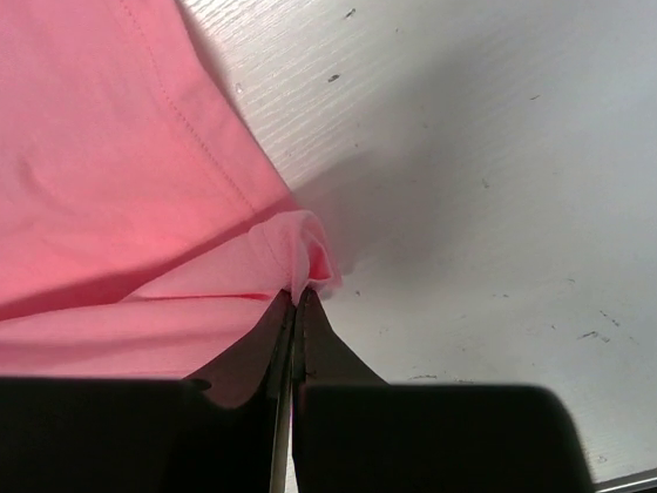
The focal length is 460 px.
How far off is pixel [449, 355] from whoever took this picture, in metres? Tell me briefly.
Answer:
The camera is 0.237 meters from pixel [449, 355].
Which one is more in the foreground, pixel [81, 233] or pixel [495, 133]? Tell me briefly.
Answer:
That's pixel [495, 133].
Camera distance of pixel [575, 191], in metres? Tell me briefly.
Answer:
I'd estimate 0.187 meters.
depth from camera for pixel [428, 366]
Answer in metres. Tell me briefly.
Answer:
0.242 meters.
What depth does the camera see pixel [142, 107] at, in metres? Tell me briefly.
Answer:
Close to 0.170 meters.
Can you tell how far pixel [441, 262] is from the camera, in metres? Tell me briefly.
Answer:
0.207 meters.
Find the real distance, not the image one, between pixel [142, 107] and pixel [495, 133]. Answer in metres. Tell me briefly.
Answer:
roughly 0.134 meters
